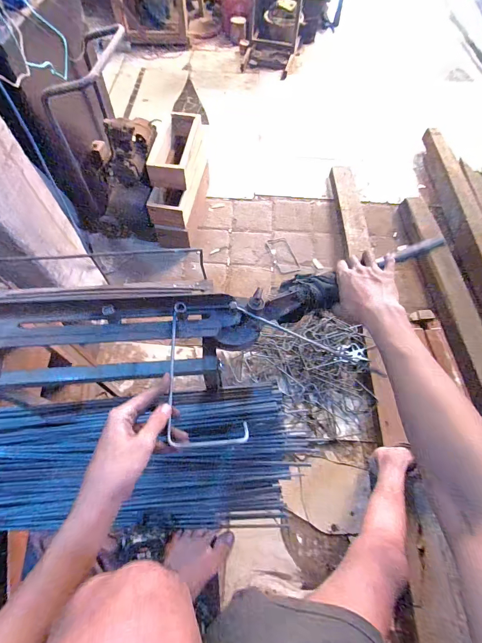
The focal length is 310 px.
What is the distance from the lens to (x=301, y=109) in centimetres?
232.7

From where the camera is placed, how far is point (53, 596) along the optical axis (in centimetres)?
27.1

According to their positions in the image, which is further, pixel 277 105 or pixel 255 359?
pixel 277 105

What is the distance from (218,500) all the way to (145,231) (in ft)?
3.87

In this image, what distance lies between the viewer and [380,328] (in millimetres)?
389

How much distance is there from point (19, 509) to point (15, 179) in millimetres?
730

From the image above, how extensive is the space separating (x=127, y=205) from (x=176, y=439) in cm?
123.6

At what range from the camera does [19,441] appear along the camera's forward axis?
0.58 meters

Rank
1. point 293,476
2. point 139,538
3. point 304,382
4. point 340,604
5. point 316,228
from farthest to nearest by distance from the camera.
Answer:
point 316,228, point 304,382, point 293,476, point 340,604, point 139,538

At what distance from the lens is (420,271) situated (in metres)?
1.45

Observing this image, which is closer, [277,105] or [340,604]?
[340,604]

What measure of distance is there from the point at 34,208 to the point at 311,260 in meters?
1.08

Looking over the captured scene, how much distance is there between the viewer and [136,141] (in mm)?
1196

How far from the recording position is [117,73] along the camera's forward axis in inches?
84.71

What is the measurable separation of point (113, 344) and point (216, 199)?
3.113 ft

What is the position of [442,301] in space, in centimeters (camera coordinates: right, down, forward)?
(86.0, -8.5, 133.1)

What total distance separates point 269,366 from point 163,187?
0.88 m

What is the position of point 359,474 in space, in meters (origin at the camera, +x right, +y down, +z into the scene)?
(0.418, 0.536, 1.096)

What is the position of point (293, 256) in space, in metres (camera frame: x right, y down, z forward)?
(0.249, -0.311, 1.492)

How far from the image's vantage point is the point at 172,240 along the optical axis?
141.7 cm

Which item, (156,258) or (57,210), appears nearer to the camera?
(57,210)

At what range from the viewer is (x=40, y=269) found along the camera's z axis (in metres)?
0.85

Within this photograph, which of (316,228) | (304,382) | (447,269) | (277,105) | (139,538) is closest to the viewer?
(139,538)
